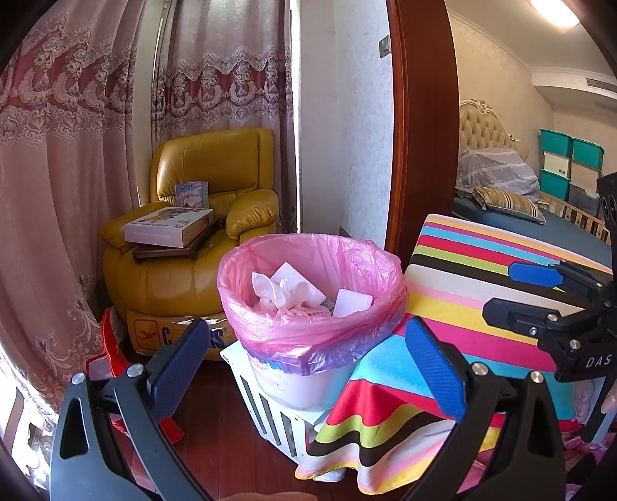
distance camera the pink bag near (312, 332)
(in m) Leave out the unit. 0.22
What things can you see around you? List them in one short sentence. I can see a lined bin with crumpled tissue in it, an armchair with boxes on it, patterned curtains, a striped cloth, a bed with pillows, stacked storage boxes and black grippers with blue pads.
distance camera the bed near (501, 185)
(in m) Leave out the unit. 1.42
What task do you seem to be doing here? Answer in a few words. Throwing away trash or handling a bin
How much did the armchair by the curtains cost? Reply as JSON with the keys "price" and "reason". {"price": null, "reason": "I can't tell what the armchair cost from a photo."}
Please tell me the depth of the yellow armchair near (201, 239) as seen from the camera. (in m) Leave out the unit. 0.94
